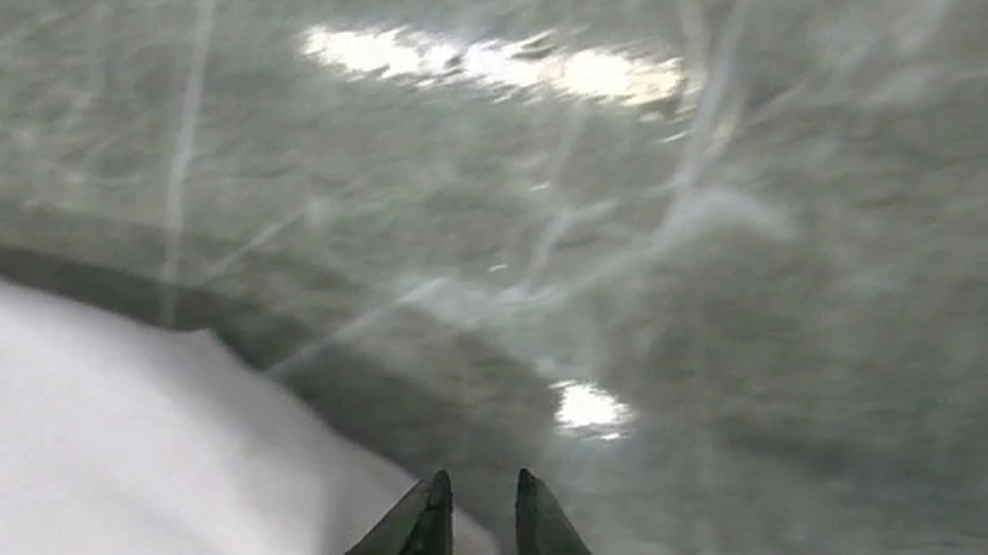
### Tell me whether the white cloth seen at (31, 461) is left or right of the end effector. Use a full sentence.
Relative to my fingers, the white cloth is on my left.

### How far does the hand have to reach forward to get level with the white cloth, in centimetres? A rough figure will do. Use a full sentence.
The white cloth lies ahead of the gripper tips, along the gripper axis, by 5 cm.

